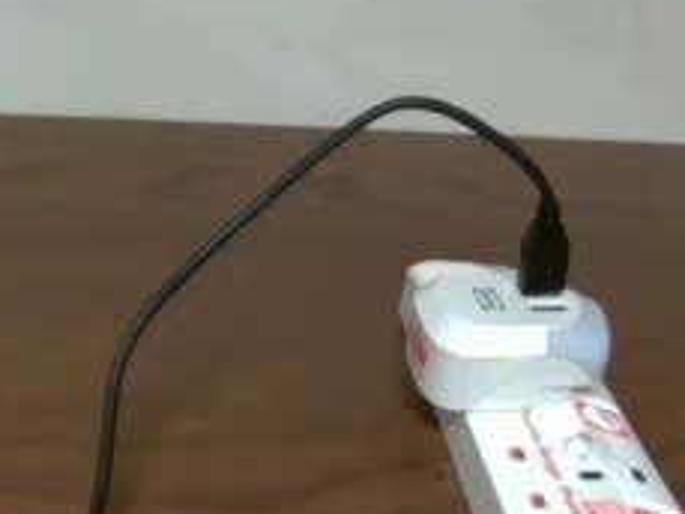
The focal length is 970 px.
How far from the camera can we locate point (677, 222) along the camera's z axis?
577 mm

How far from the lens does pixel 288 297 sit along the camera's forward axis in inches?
18.12

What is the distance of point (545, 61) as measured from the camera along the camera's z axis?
25.15 inches

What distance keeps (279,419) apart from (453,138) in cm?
31.4

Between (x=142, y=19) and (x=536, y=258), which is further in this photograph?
(x=142, y=19)

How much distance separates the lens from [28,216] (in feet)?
1.626

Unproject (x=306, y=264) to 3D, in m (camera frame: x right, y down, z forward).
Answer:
(-0.019, 0.004, 0.487)

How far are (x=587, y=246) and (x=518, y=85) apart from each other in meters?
0.151

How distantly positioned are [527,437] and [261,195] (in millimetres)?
247

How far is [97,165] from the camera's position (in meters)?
0.553

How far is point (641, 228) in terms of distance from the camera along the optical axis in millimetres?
564

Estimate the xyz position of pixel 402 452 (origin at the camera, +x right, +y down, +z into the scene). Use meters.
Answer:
(0.022, 0.075, 0.375)

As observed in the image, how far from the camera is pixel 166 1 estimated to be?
0.583 meters

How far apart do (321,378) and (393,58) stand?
0.281 meters

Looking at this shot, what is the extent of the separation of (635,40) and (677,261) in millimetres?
175

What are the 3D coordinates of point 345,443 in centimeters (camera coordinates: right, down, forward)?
(0.0, 7.2, 37.6)

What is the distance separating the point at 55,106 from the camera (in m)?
0.605

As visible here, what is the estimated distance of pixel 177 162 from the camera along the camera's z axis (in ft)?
1.867

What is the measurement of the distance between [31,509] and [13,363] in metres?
0.086
